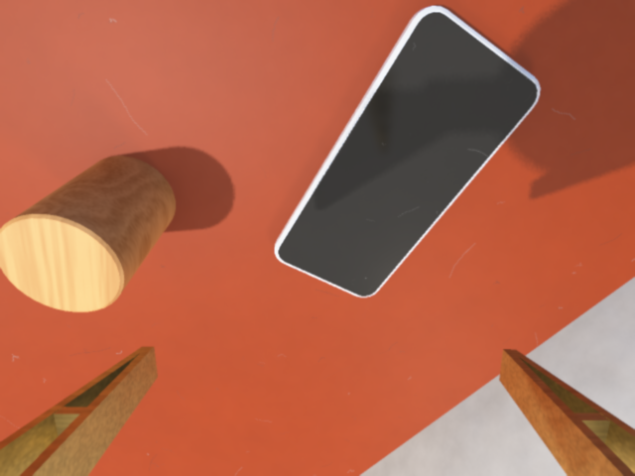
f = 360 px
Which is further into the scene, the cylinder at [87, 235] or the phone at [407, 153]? the phone
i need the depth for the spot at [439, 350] 10.6 inches
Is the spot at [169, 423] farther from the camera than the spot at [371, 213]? yes
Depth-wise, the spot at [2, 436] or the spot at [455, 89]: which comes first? the spot at [455, 89]
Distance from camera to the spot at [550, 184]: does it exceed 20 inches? no
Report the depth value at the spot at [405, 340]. 10.4 inches
